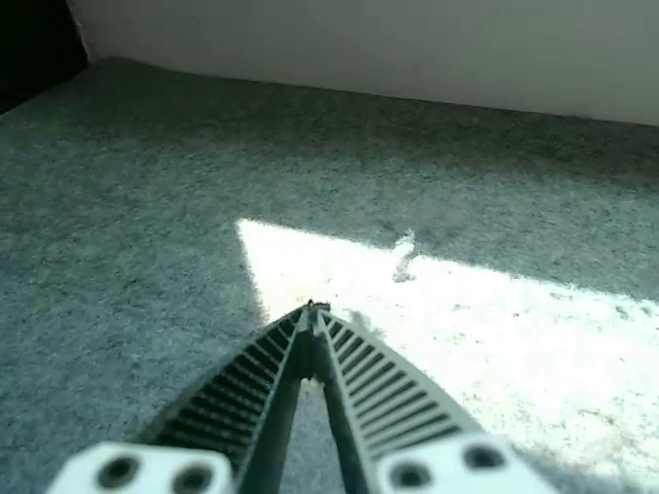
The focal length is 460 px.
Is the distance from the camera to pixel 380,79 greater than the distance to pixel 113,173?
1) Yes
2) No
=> 1) Yes
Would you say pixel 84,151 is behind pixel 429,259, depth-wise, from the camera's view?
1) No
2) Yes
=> 2) Yes
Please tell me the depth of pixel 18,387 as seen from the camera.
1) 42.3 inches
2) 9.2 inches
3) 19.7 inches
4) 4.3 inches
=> 2) 9.2 inches
